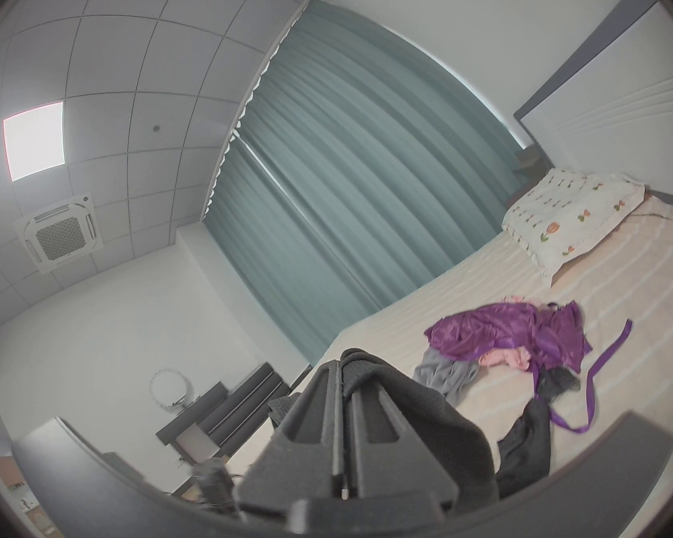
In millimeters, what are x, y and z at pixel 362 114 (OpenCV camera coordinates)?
(198, -1189, 1338)

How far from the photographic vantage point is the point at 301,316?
2585 millimetres

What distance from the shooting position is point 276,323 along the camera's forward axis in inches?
115.54

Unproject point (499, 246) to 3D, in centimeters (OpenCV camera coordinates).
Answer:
(83.5, -10.4, 88.4)

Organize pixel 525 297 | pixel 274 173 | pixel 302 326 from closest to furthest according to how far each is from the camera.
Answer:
pixel 525 297
pixel 274 173
pixel 302 326

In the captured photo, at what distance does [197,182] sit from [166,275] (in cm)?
146.8

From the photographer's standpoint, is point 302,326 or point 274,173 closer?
point 274,173

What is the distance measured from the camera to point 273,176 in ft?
6.441

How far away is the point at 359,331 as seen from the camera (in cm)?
152.4

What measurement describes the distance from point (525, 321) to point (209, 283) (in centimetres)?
319.6

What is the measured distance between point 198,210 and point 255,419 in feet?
9.972

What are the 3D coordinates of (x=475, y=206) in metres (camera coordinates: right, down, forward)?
(0.973, -0.430, 1.238)

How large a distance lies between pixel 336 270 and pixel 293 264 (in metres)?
0.551

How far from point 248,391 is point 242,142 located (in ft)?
9.900

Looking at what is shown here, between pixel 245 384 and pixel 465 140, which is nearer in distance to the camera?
pixel 465 140

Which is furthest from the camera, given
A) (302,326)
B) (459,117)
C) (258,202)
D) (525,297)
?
(302,326)

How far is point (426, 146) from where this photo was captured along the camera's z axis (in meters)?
1.239

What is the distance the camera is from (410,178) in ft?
4.537

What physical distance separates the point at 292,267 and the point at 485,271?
1903 mm

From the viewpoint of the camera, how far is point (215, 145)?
6.619ft

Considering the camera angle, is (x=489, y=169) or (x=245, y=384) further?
(x=245, y=384)

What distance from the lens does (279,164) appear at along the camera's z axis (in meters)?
1.879

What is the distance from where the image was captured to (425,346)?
0.744 m
